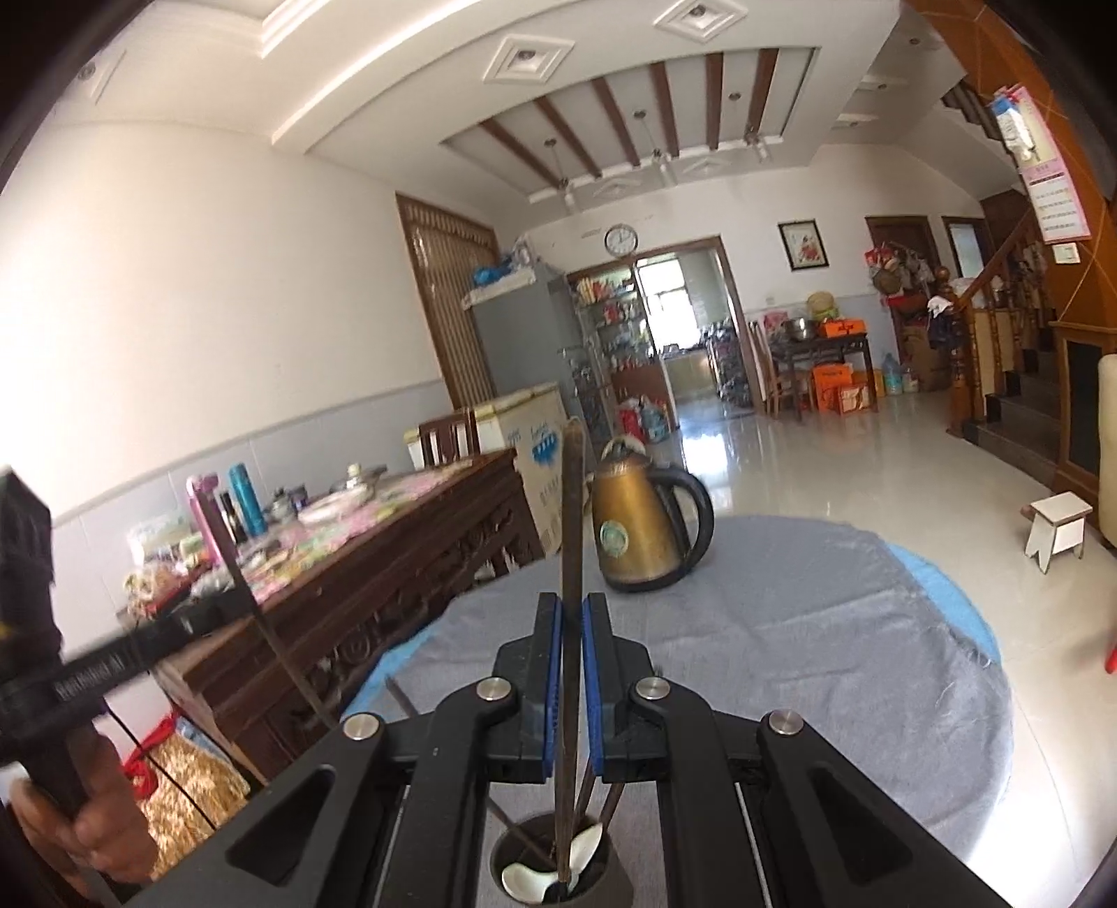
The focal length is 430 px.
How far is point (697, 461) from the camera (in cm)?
335.0
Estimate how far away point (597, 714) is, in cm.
7.7
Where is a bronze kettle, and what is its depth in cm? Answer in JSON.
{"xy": [646, 550], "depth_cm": 65.2}
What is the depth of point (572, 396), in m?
3.117
